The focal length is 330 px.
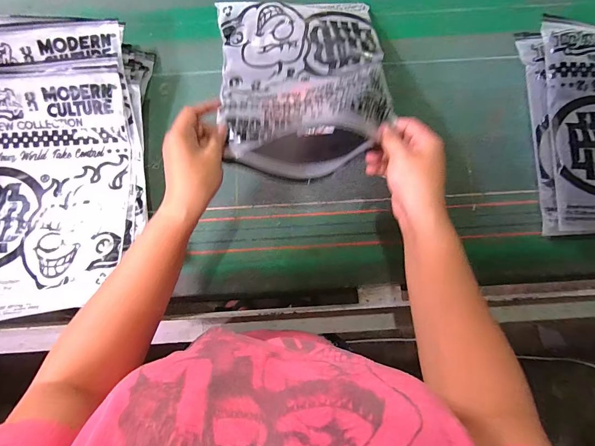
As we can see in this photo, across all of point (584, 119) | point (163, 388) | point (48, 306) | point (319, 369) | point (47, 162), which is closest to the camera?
point (163, 388)

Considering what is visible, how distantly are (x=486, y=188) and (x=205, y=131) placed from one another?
1.335 feet

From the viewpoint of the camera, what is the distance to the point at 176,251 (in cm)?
33.6

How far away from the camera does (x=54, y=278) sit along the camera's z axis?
39.3cm

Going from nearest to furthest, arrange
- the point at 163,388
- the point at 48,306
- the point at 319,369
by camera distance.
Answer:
the point at 163,388 < the point at 319,369 < the point at 48,306

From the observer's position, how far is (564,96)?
19.53 inches

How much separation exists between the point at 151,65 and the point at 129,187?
0.204 m

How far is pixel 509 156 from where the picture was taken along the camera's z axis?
0.513 m

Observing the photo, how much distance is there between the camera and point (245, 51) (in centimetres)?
48.9

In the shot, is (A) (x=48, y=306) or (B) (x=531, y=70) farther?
(B) (x=531, y=70)

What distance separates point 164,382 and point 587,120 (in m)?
0.617

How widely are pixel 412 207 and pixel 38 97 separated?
0.509m

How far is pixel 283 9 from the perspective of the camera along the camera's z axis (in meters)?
0.481

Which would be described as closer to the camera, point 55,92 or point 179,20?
point 55,92

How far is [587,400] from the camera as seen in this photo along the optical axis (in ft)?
4.628

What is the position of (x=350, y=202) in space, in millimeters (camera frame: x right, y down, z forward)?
(75, -31, 496)

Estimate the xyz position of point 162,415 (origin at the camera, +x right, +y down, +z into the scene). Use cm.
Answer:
(-8.6, 12.1, 20.7)

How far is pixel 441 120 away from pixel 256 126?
0.301m

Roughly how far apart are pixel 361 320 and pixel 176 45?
512 mm

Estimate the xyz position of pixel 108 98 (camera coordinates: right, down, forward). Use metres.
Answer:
(-0.262, -0.172, 0.431)

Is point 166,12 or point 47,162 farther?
point 166,12

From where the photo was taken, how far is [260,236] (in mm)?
479

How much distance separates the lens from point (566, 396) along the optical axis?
1473mm
